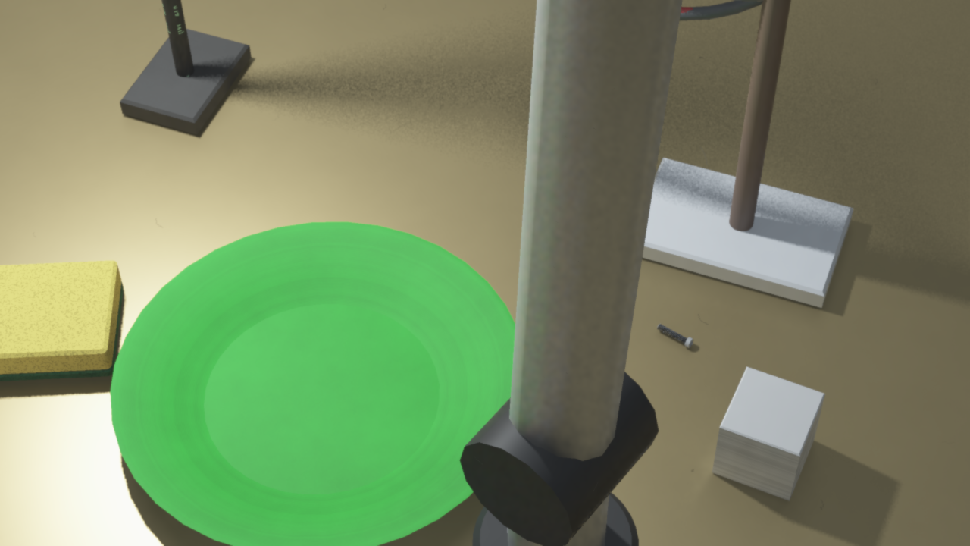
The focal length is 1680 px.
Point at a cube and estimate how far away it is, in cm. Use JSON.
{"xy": [768, 433], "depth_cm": 91.9}
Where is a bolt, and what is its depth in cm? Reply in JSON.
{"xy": [676, 335], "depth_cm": 101.5}
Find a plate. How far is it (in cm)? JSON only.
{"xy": [312, 386], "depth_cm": 99.4}
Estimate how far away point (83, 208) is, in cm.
109.3
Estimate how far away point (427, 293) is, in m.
1.03
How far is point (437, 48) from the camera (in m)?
1.19
